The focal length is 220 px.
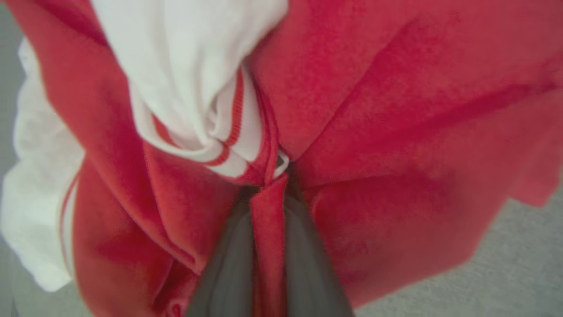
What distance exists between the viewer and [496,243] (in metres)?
0.099

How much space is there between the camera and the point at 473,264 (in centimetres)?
10.2

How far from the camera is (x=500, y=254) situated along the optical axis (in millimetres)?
100

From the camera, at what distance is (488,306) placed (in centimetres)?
10.6

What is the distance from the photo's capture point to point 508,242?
0.325ft

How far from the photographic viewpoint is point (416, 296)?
106 mm

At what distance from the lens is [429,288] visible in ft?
0.343

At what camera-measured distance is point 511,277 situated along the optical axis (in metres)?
0.102
